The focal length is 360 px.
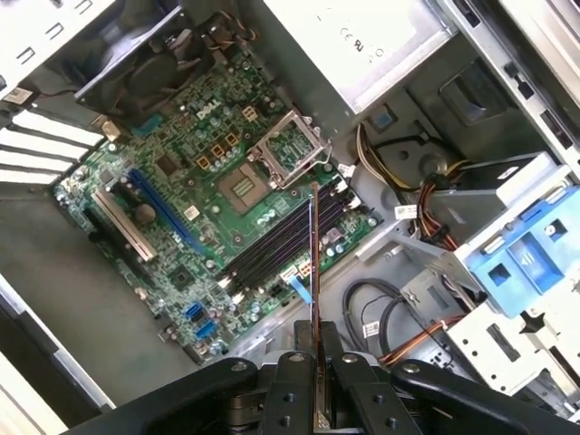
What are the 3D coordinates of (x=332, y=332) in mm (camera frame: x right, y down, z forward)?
(18, 47, 152)

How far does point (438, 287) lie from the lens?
330 millimetres

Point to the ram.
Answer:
(314, 263)

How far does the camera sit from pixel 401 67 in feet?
0.722

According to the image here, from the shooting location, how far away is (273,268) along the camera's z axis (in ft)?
1.202

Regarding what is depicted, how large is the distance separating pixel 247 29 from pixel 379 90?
0.142 meters

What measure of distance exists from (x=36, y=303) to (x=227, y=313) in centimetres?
17.1

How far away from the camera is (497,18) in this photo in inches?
8.19

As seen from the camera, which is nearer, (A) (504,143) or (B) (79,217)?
(A) (504,143)

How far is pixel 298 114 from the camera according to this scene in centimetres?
34.1

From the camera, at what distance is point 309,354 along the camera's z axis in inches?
4.89

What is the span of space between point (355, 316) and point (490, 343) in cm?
17.2

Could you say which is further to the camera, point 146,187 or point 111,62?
point 146,187

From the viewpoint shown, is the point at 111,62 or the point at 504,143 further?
the point at 504,143

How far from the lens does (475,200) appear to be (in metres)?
0.256

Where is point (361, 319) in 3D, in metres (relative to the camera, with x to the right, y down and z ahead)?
(0.073, 0.102, 0.373)

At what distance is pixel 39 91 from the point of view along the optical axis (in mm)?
229

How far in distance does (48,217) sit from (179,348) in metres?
0.183
